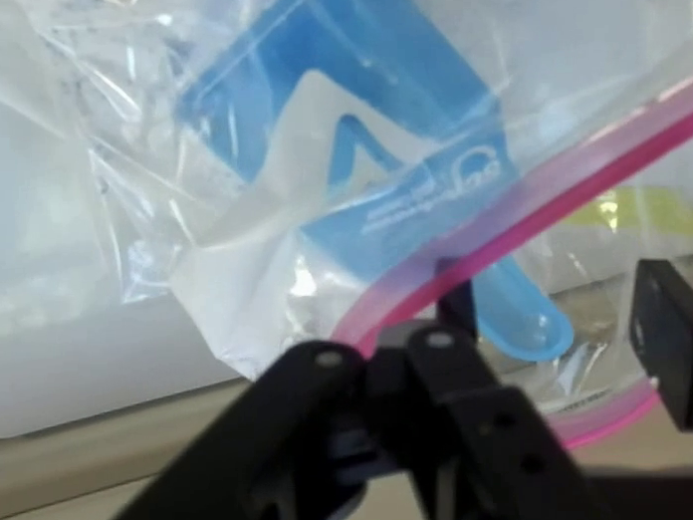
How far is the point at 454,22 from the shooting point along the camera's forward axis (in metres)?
0.25

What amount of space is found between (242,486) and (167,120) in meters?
0.17

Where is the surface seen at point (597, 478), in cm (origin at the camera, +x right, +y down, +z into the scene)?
(3.2, 2.8, 9.1)

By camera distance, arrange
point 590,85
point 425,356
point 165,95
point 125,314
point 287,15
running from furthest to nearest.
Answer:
point 125,314
point 590,85
point 165,95
point 287,15
point 425,356

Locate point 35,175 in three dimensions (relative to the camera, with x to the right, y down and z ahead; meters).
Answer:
(-0.106, -0.029, 0.262)

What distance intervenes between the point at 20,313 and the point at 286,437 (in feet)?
0.76

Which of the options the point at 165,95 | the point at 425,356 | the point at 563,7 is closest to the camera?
the point at 425,356

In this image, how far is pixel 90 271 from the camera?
293mm

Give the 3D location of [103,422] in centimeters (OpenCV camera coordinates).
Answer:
(-11.0, 7.4, 35.0)

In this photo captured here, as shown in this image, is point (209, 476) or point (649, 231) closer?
point (209, 476)

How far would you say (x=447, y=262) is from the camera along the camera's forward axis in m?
0.16

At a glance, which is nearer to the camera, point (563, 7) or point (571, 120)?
point (563, 7)

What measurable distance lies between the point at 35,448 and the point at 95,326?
0.257ft

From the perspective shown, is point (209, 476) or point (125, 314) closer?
point (209, 476)

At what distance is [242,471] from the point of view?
0.10m

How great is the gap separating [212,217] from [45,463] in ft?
0.55

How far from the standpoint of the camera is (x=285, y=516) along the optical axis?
0.10 m

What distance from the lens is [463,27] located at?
0.25 metres

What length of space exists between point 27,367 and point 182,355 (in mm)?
61

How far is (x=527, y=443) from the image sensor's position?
0.09 m

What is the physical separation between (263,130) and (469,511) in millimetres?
165

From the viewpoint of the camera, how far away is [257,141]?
0.24 meters

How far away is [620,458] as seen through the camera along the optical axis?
1.120 feet
